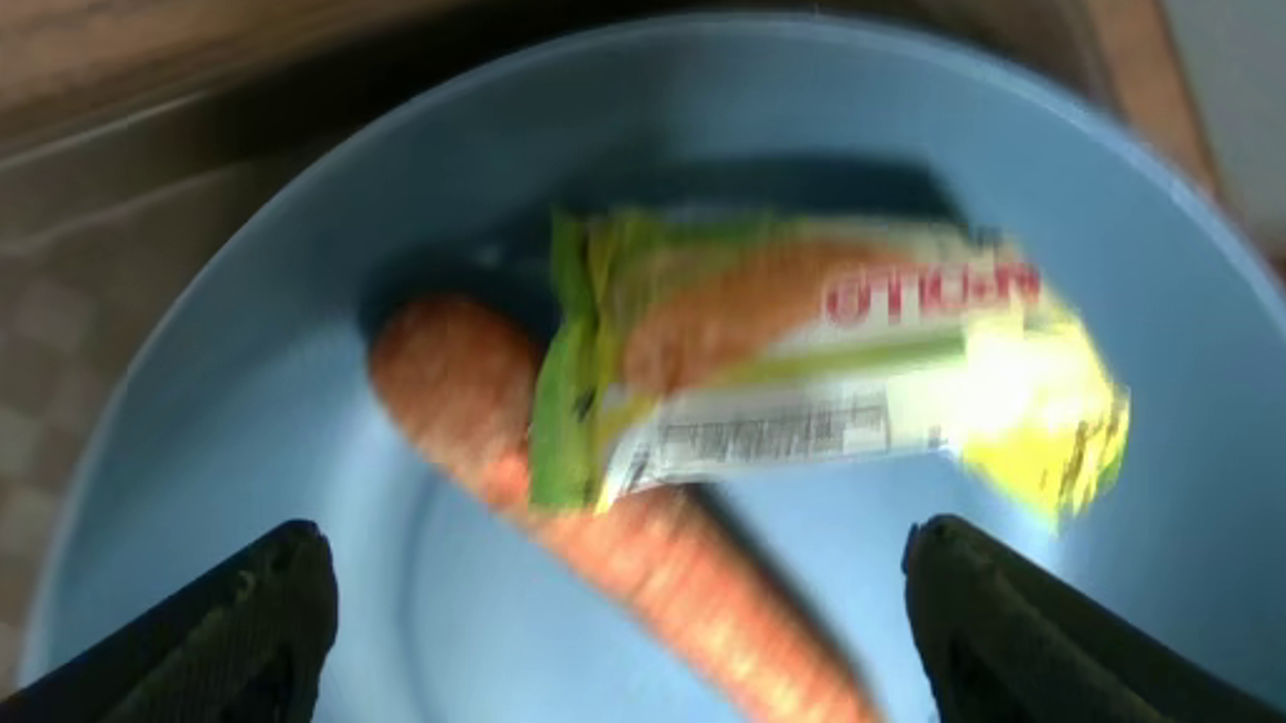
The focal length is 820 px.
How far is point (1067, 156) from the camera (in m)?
0.13
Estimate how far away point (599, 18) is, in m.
0.16
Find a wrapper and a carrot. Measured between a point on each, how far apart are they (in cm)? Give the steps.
Wrapper: pixel (776, 338), depth ≈ 12.1 cm
Carrot: pixel (454, 364), depth ≈ 13.3 cm
Gap in the image plane ≈ 5.1 cm
Depth gap = 13.3 - 12.1 = 1.2 cm
Straight-line distance = √(gap in the image plane² + depth gap²) = √(5.1² + 1.2²) = 5.2 cm
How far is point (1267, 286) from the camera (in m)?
0.13
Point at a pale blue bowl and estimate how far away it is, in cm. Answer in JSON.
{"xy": [794, 111], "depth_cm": 13.8}
